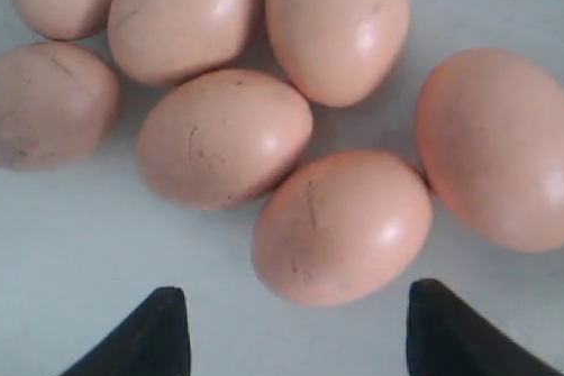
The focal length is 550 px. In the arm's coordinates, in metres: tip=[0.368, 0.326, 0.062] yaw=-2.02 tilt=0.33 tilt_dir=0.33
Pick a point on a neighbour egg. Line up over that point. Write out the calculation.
Neighbour egg: pixel (342, 228)
Spot straight below the gripper: (320, 279)
Error right in the picture ≈ 0.005 m
Error up in the picture ≈ 0.015 m
Picture right, in the arm's axes = (cos(yaw), sin(yaw)) = (cos(-2.02), sin(-2.02)) = (-0.434, -0.901)
Picture up, in the arm's axes = (-sin(yaw), cos(yaw)) = (0.901, -0.434)
Move = error right × picture right + error up × picture up = 0.005 × (-0.434, -0.901) + 0.015 × (0.901, -0.434) = (0.011, -0.011) m
Goal = tip + move = (0.368, 0.326) + (0.011, -0.011) = (0.379, 0.315) m
Distance to move = √(0.011² + (-0.011)²) = 0.016 m
Lined up before moving (within 0.02 m)? 0.016 < 0.02, so yes
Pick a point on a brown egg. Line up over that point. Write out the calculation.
Brown egg: pixel (39, 107)
Spot straight below the gripper: (320, 279)
Error right in the picture ≈ -0.091 m
Error up in the picture ≈ 0.045 m
Picture right, in the arm's axes = (cos(yaw), sin(yaw)) = (cos(-2.02), sin(-2.02)) = (-0.434, -0.901)
Picture up, in the arm's axes = (-sin(yaw), cos(yaw)) = (0.901, -0.434)
Move = error right × picture right + error up × picture up = -0.091 × (-0.434, -0.901) + 0.045 × (0.901, -0.434) = (0.080, 0.062) m
Goal = tip + move = (0.368, 0.326) + (0.080, 0.062) = (0.448, 0.388) m
Distance to move = √(0.080² + 0.062²) = 0.101 m
Lined up before moving (within 0.02 m)? 0.101 ≥ 0.02, so no
